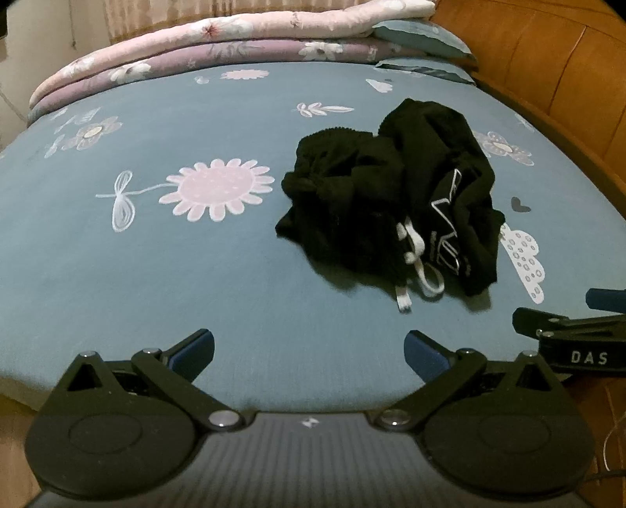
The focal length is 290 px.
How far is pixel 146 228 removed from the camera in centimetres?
29.8

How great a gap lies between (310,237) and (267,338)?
0.305 feet

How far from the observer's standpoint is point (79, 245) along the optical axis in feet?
0.917

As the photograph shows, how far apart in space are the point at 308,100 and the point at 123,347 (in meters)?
0.568

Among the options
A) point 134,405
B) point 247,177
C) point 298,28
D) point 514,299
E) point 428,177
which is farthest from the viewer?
point 298,28

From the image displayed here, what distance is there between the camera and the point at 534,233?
322mm

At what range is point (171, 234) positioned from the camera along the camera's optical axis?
0.293 meters

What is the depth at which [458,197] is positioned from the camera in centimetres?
22.5

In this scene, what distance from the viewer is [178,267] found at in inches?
10.44

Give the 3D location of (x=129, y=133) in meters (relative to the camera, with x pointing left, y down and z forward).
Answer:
(0.370, -0.270, 0.471)

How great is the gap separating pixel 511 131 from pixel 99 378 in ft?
2.880

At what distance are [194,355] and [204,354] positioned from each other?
1.1cm

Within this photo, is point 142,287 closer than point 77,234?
Yes

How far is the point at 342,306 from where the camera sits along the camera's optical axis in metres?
0.248

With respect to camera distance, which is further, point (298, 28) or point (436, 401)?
point (298, 28)

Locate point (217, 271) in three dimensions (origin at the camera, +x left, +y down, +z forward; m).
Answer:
(0.087, 0.004, 0.265)

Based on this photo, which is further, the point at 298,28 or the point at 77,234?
the point at 298,28

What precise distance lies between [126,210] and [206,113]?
0.310 m

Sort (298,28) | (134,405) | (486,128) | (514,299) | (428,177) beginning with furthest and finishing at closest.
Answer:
(298,28) → (486,128) → (514,299) → (428,177) → (134,405)

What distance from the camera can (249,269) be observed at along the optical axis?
0.878ft

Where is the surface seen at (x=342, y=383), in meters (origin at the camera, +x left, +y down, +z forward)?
(-0.023, 0.087, 0.206)

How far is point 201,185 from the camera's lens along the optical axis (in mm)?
348
